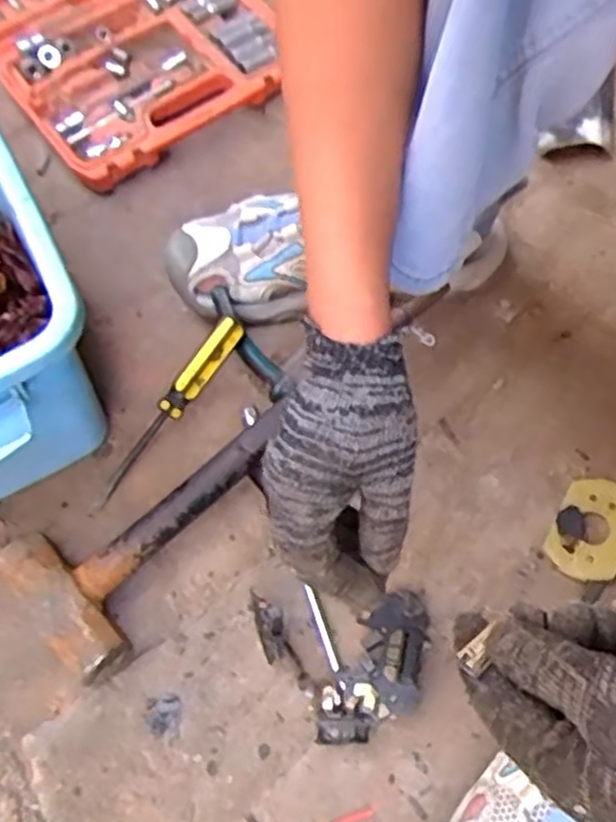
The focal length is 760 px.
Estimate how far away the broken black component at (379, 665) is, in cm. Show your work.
Opposite edges: (414, 592), (323, 744)
Real size parallel to the image plane ≈ 11.2 cm
Size in the image = √((414 − 323)² + (744 − 592)²) = 177 px
Distance from the camera = focal length × real size ÷ size in the image = 760 × 11.2 ÷ 177 = 48.1 cm
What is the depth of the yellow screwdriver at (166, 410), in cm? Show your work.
Opposite edges: (240, 321), (98, 506)
Real size parallel to the image plane ≈ 16.8 cm
Size in the image = √((240 − 98)² + (506 − 321)²) = 233 px
Distance from the camera = focal length × real size ÷ size in the image = 760 × 16.8 ÷ 233 = 54.8 cm
